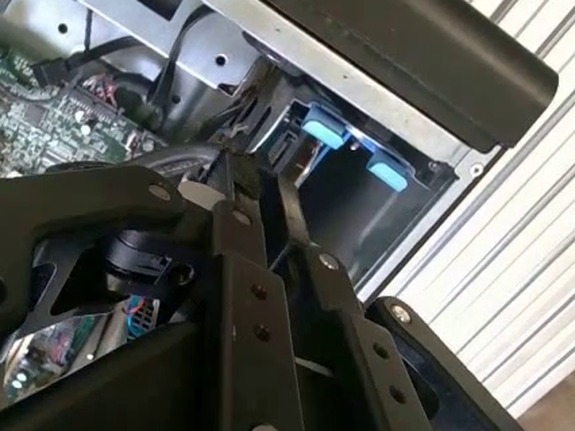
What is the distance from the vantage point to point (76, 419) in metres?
0.061

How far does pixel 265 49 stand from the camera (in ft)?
0.674

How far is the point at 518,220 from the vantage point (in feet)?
1.343

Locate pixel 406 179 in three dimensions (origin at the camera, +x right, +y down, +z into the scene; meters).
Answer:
(0.046, -0.014, 0.215)

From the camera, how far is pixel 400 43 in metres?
0.183

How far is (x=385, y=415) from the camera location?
0.258ft

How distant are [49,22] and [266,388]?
1.046 feet

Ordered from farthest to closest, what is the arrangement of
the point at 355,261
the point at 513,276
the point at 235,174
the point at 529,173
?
the point at 513,276
the point at 529,173
the point at 355,261
the point at 235,174

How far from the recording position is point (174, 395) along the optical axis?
0.073 m

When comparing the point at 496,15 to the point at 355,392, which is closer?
the point at 355,392

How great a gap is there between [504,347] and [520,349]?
0.53 inches

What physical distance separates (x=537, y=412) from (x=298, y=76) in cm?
60.4

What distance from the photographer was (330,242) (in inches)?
11.13

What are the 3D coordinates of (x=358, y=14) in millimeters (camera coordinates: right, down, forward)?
(23, -66, 178)

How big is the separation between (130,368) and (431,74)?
5.99 inches

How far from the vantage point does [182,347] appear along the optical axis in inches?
3.22

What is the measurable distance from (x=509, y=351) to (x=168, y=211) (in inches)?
16.95

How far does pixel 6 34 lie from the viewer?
1.038ft

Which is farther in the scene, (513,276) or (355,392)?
(513,276)

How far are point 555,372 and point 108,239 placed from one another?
477mm

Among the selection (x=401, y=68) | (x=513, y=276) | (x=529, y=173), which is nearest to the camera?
(x=401, y=68)

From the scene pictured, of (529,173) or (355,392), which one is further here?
(529,173)

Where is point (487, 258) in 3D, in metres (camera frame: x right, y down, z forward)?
(0.151, 0.033, 0.421)
